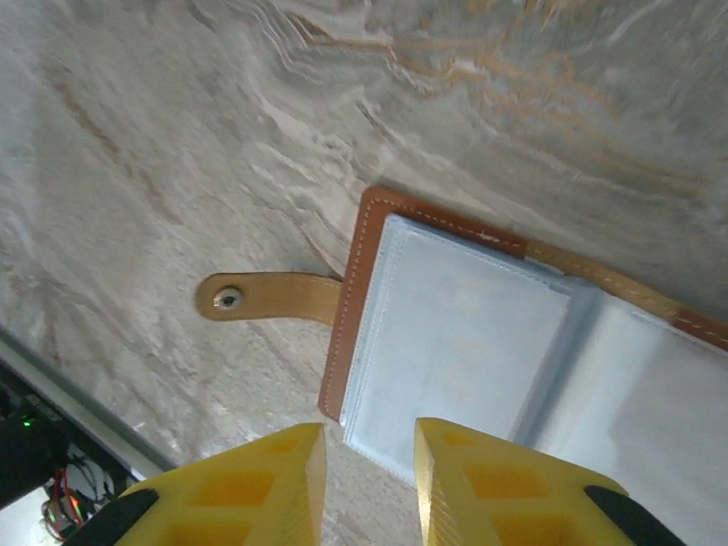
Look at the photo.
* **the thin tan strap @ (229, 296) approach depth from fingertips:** 7.7 centimeters
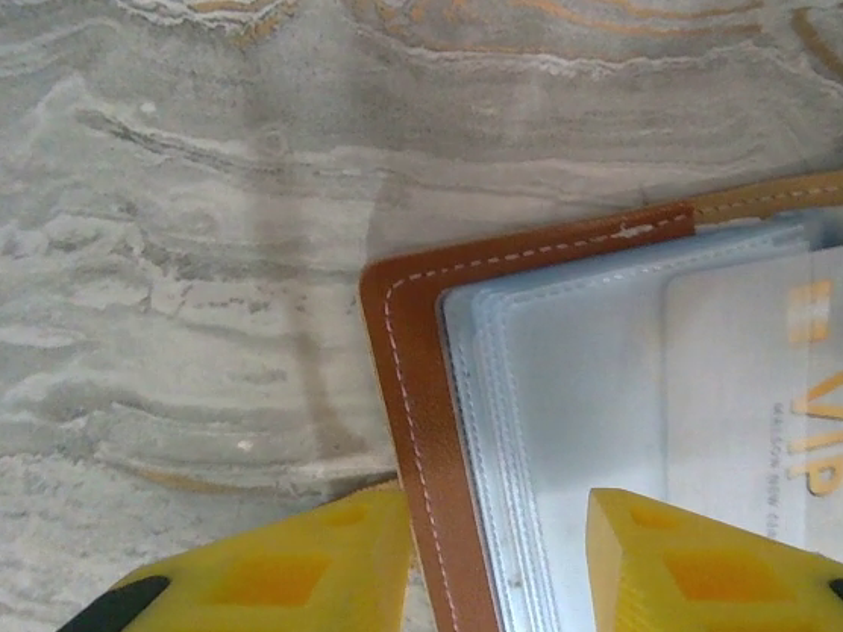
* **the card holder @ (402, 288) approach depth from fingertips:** 1.9 centimeters
